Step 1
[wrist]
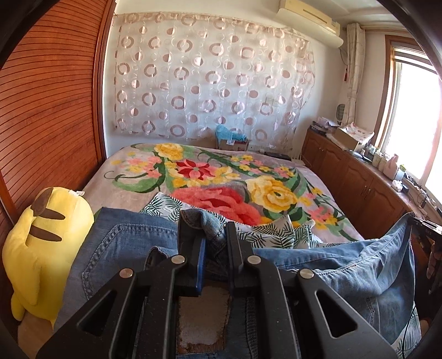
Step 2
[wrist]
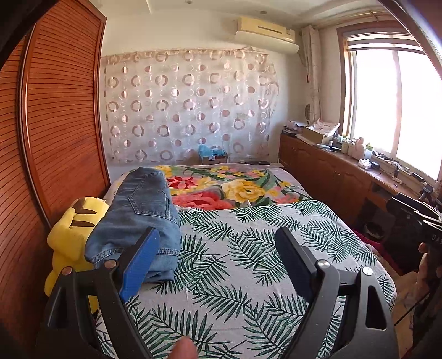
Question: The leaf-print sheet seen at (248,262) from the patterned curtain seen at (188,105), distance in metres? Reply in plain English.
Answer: Straight-line distance, the leaf-print sheet seen at (248,262) to the patterned curtain seen at (188,105): 1.910 meters.

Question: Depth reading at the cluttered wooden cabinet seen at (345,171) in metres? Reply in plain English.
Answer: In camera coordinates, the cluttered wooden cabinet seen at (345,171) has a depth of 1.198 meters.

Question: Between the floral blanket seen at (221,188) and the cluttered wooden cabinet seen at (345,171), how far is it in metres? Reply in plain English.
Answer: distance from the cluttered wooden cabinet seen at (345,171) to the floral blanket seen at (221,188) is roughly 1.120 meters

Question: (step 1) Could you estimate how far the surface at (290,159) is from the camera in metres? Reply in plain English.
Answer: From where the picture was taken, the surface at (290,159) is about 1.881 meters away.

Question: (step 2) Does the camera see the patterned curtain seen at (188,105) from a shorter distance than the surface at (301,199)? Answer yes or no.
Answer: No.

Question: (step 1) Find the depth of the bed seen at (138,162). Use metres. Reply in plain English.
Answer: The photo places the bed seen at (138,162) at a depth of 0.850 meters.

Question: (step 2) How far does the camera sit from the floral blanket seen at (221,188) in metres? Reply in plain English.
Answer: From the look of it, the floral blanket seen at (221,188) is 1.168 meters from the camera.

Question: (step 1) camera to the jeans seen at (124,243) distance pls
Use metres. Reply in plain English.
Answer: The distance from the camera to the jeans seen at (124,243) comes out to 0.164 meters.

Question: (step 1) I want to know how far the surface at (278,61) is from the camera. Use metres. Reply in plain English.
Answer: From the lens, the surface at (278,61) is about 1.375 meters away.

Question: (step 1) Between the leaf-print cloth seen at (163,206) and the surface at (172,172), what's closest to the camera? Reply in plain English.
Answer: Of the surface at (172,172) and the leaf-print cloth seen at (163,206), the one nearer the lens is the leaf-print cloth seen at (163,206).

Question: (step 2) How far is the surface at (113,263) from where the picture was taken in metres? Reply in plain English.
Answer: The photo places the surface at (113,263) at a depth of 0.072 meters.

